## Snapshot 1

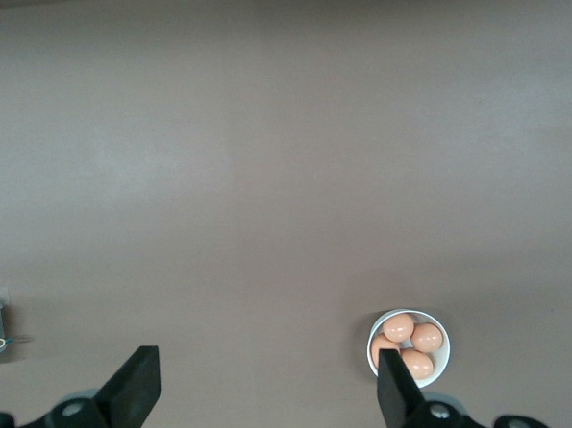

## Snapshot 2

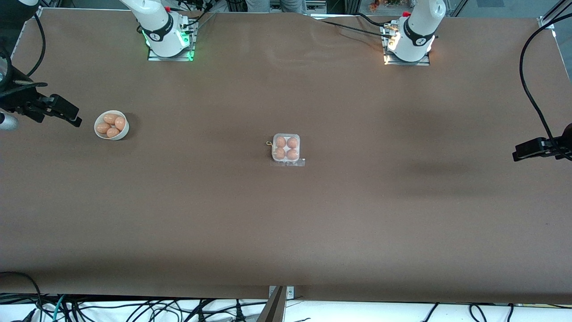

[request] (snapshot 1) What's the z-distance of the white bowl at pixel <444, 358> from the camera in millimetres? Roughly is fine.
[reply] 514
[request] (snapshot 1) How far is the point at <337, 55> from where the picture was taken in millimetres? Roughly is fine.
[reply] 543
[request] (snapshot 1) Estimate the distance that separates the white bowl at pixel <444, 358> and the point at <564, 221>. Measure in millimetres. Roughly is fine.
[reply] 274
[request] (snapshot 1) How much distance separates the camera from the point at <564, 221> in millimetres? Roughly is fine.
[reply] 538
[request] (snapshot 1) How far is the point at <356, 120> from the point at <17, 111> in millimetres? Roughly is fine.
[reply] 513
